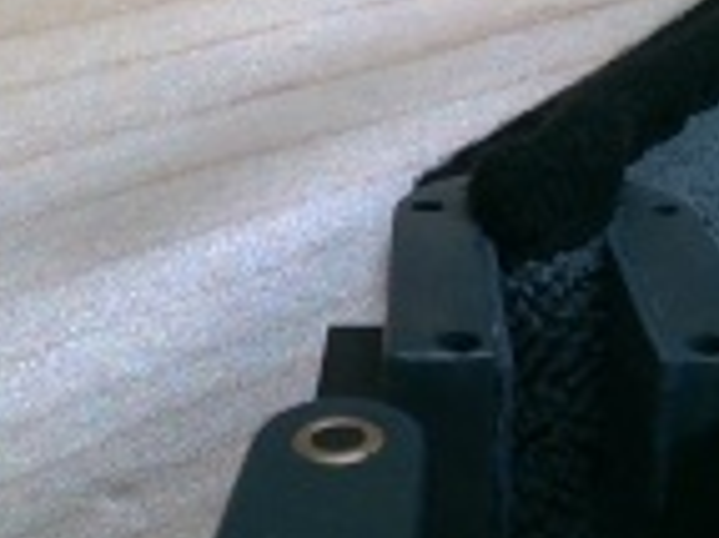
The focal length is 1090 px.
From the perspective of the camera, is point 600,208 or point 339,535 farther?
point 600,208

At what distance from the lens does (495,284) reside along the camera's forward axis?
0.281 ft

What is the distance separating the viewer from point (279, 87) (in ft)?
0.402

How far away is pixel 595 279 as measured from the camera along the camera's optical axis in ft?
0.305

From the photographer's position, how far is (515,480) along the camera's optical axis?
0.288ft

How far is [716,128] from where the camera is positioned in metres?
0.120

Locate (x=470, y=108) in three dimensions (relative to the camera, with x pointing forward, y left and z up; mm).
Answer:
(128, -13, 19)

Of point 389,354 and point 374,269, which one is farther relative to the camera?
point 374,269

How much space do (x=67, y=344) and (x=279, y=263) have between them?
2.2cm

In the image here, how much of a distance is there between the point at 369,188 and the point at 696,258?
4.2cm

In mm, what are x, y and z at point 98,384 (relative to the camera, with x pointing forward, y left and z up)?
(102, 24, -10)

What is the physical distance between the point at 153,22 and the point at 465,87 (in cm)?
3.7

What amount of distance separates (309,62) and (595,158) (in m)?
0.043

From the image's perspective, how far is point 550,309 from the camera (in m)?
0.092

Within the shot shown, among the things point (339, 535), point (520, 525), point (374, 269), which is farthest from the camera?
point (374, 269)

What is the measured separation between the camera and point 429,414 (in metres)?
0.077

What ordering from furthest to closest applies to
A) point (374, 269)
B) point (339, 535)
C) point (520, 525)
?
point (374, 269) > point (520, 525) > point (339, 535)

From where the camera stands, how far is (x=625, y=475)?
0.082 meters

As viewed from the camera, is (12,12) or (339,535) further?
(12,12)

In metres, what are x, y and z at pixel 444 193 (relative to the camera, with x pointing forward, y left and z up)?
(0.110, -0.009, 0.008)

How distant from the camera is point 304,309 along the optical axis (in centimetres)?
11.1

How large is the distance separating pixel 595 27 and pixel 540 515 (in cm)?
7.5
